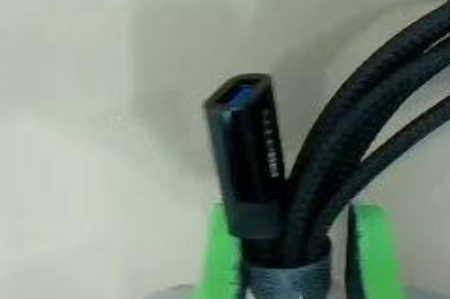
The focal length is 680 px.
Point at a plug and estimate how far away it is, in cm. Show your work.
Pixel: (243, 134)
Edge pixels: (218, 173), (283, 163)
Size in the image = √((283 - 218)² + (173 - 163)²) = 66 px
Physical size ≈ 1.2 cm
Depth = focal length × physical size / size in the image = 680 × 1.2 / 66 = 12.4 cm
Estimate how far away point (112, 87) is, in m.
0.159
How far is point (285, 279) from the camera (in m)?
0.127
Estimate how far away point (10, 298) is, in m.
0.184
